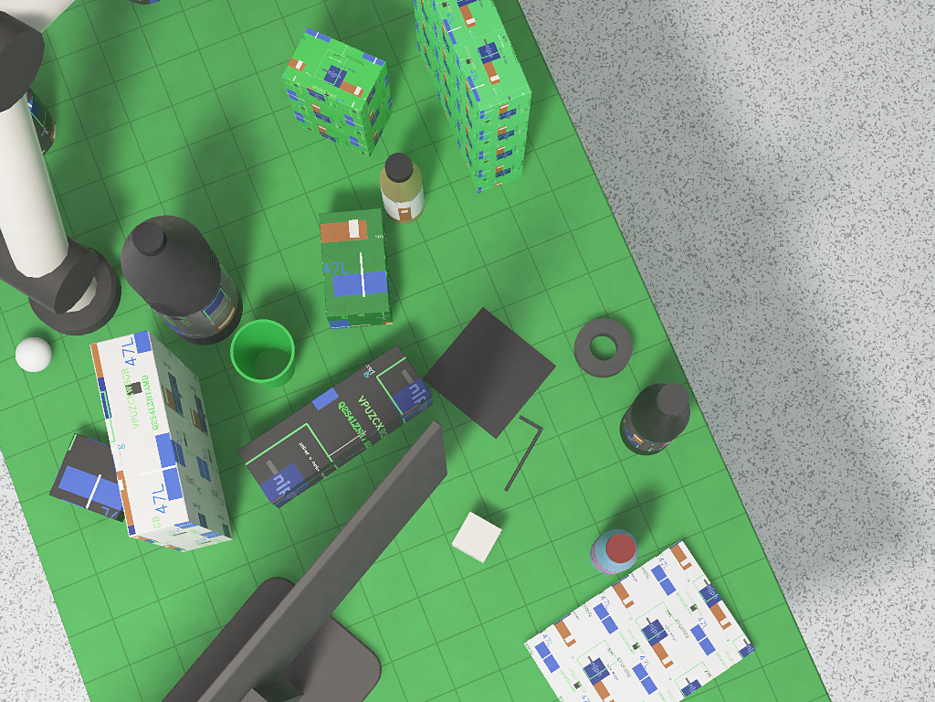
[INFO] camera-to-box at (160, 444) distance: 4.6 ft
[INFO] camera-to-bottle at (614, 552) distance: 5.0 ft
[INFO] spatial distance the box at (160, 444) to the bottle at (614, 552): 1.6 ft
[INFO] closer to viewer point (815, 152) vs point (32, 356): Point (32, 356)
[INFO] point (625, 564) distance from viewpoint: 5.1 ft
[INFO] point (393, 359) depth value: 5.3 ft
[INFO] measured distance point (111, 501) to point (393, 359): 1.1 ft
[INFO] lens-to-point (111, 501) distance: 5.3 ft
